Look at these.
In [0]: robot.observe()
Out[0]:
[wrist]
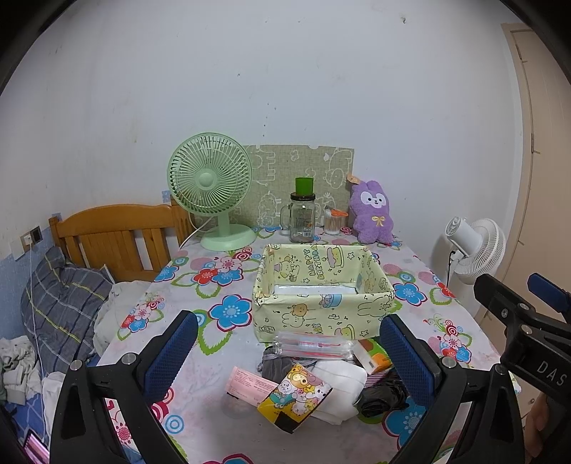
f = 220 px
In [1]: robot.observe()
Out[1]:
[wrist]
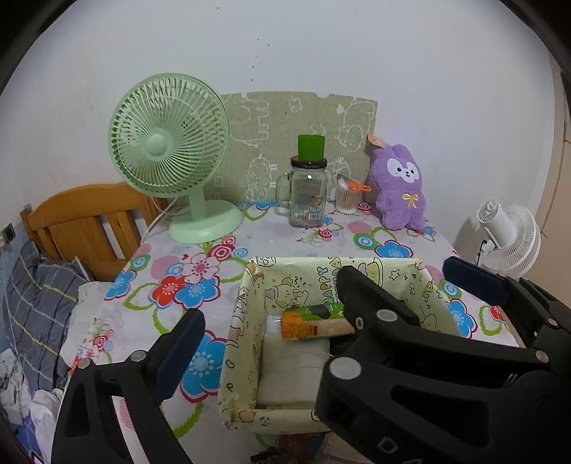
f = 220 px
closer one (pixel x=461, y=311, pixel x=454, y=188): pixel x=461, y=311
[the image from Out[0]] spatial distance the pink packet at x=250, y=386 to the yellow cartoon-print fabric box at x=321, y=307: 0.137 metres
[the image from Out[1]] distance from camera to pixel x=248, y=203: 0.554 metres
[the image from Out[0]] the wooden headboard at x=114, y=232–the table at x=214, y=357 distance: 0.789 metres
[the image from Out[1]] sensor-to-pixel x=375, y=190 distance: 0.508 metres
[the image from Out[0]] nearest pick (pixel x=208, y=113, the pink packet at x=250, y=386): the pink packet at x=250, y=386
